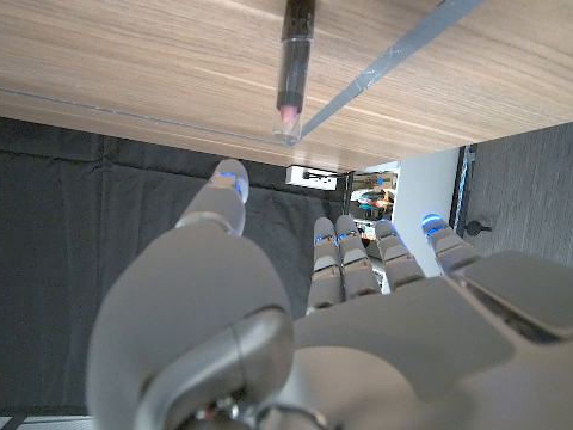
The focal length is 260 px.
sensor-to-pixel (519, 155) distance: 140.9 centimeters
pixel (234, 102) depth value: 34.8 centimeters
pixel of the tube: (294, 66)
